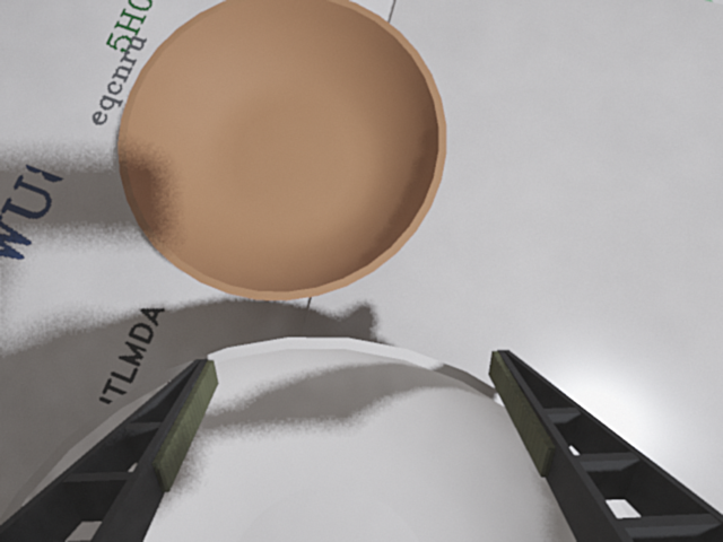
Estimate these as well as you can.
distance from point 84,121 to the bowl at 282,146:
0.093 meters.
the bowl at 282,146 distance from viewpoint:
0.162 meters.
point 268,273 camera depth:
0.143 meters.
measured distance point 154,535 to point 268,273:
0.100 meters.
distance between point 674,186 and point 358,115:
0.137 meters.
